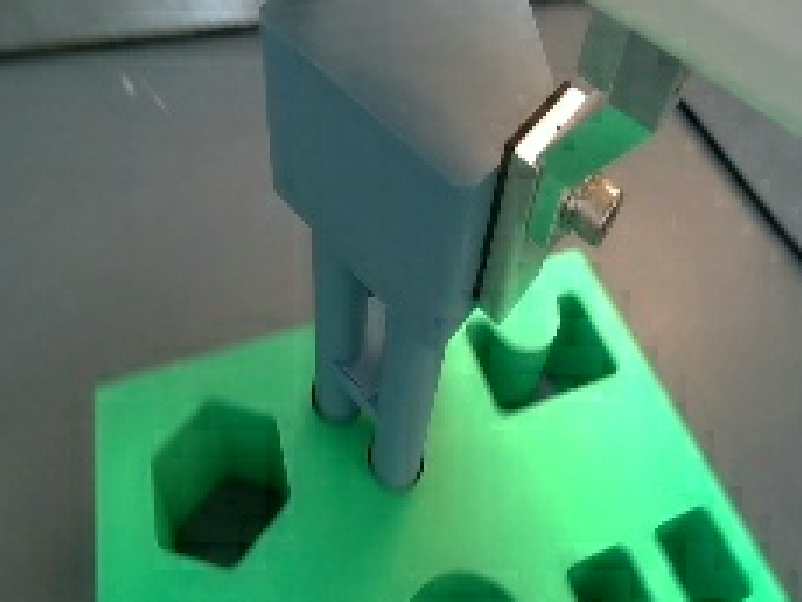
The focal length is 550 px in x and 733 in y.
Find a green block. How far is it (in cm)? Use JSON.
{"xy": [562, 523], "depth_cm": 20.2}
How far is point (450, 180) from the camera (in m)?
0.115
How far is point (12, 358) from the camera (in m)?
0.280
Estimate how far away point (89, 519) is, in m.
0.241
